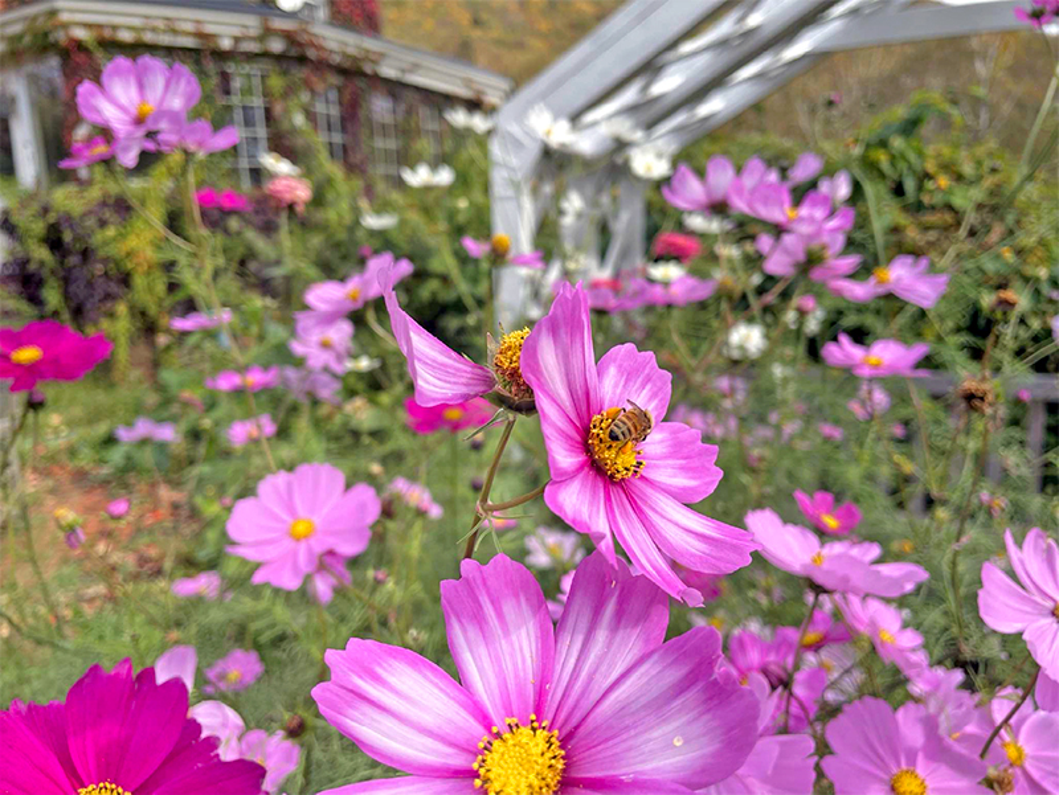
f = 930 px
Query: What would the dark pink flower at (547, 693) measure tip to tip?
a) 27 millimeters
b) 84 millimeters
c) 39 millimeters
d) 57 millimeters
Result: b
